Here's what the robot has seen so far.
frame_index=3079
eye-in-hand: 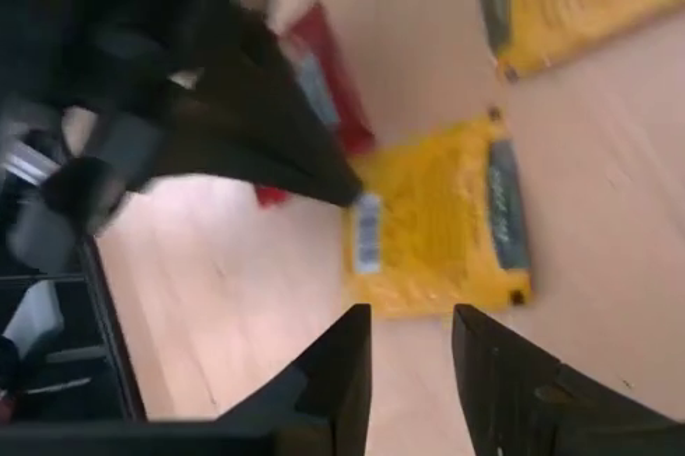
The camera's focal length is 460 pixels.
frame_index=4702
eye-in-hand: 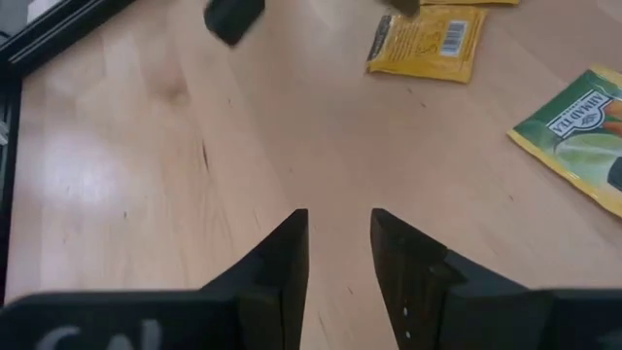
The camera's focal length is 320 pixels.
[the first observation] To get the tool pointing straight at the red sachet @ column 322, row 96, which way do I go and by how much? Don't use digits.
Three centimetres to the left / five centimetres up

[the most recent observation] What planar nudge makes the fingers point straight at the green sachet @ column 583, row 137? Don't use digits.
Fourteen centimetres to the right / one centimetre up

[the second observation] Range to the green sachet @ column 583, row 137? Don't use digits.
Seventeen centimetres

